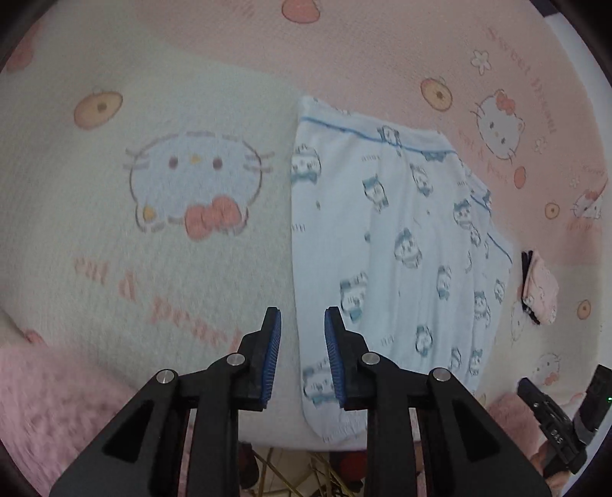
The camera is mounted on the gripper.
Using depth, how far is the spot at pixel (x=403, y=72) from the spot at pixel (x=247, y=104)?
26.0 cm

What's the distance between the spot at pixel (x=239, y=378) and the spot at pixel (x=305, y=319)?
13.2 cm

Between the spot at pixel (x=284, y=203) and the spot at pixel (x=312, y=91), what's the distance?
16.8 cm

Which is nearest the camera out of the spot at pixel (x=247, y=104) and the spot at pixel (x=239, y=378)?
the spot at pixel (x=239, y=378)

